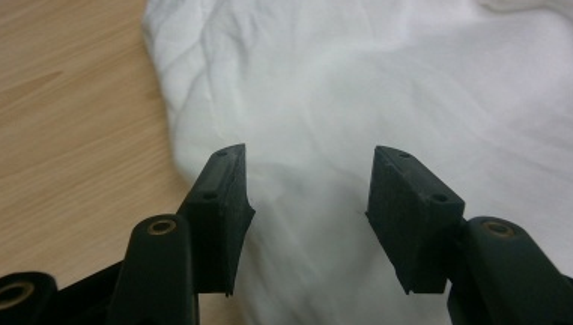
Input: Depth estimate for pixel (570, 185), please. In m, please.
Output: approximately 0.137m
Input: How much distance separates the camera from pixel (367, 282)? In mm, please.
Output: approximately 121mm
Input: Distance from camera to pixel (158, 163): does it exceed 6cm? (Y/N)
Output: Y
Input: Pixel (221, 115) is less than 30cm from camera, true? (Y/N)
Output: Y
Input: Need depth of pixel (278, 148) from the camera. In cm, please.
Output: approximately 15.2cm
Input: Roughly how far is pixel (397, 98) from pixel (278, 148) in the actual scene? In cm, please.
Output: approximately 6.3cm
